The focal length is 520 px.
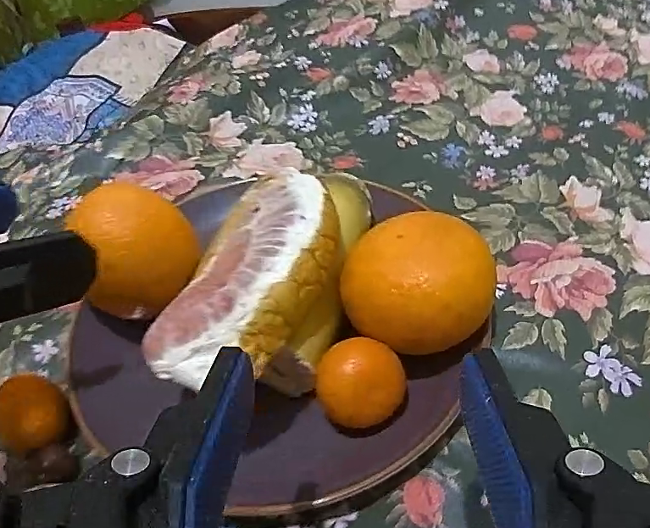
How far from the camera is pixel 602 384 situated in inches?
7.56

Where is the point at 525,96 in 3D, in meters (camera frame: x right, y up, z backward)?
(0.156, 0.130, -0.373)

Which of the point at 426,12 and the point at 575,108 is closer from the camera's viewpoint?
the point at 575,108

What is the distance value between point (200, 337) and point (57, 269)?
0.068 metres

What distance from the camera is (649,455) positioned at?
170 mm

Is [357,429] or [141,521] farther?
[357,429]

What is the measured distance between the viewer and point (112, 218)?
8.19 inches

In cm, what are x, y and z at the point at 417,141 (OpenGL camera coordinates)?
(6.3, 8.3, -34.9)

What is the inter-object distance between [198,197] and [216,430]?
0.715 feet

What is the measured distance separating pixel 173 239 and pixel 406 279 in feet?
0.328

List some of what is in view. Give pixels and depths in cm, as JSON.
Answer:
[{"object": "pomelo wedge", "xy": [241, 301], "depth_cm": 17.9}, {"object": "plate", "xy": [282, 487], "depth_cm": 17.3}, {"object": "small mandarin", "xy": [360, 381], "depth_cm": 18.3}, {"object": "loose mandarin", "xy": [28, 411], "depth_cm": 19.2}]

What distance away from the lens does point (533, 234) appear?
261 mm

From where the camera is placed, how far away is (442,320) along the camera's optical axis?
0.187 metres

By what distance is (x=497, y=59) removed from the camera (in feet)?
1.345

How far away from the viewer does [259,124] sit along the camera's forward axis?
0.391 meters

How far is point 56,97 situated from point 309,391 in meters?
0.860

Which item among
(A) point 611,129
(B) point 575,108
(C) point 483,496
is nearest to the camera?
(C) point 483,496

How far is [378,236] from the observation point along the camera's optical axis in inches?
8.09
